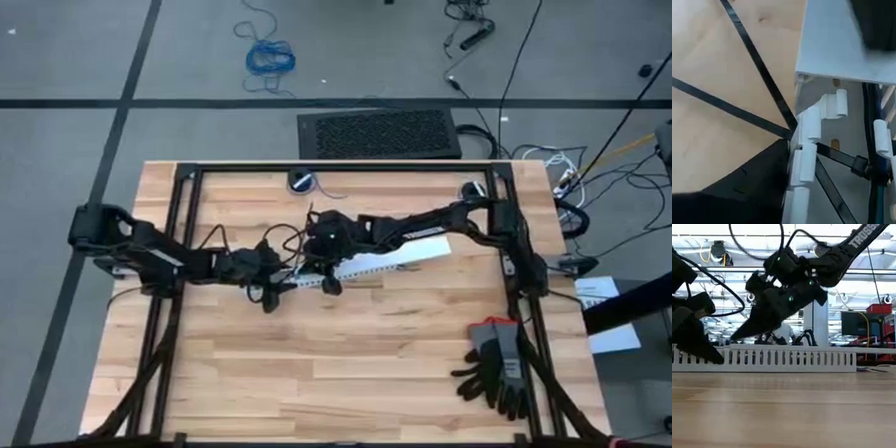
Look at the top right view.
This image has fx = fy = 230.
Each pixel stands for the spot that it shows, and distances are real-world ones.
[request] Now find how far pixel column 773, row 201 is from pixel column 815, row 130. Tell me briefly.
[reply] Looks like 2.9 cm.
[request] Now find how far pixel column 683, row 1 is from pixel column 845, row 182. Tell me briefly.
[reply] Looks like 18.2 cm.
[request] Now find how far pixel column 757, row 18 is from pixel column 767, row 15. Tell me briefly.
[reply] Looks like 0.8 cm.
[request] Measured from the camera, is pixel column 683, row 1 farther than pixel column 815, row 130?
[reply] Yes.
[request] Tell me how much more distant pixel column 767, row 15 is than pixel column 859, row 211. Tell me briefly.
[reply] 8.0 cm behind.
[request] Depth reading at pixel column 757, row 18? Answer in a sentence.
[reply] The camera is 18.2 cm from pixel column 757, row 18.
